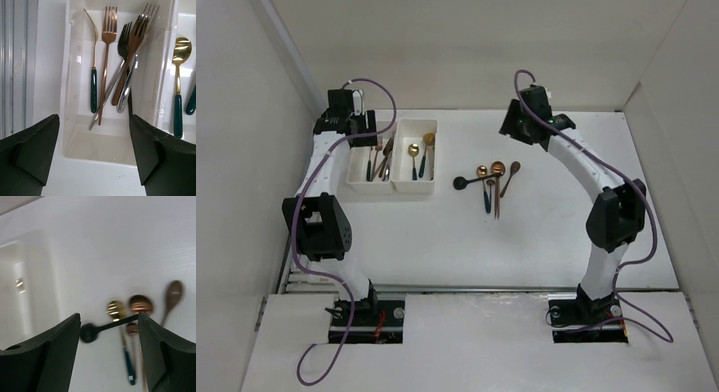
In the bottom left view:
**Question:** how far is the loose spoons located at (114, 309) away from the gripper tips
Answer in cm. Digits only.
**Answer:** 17.9

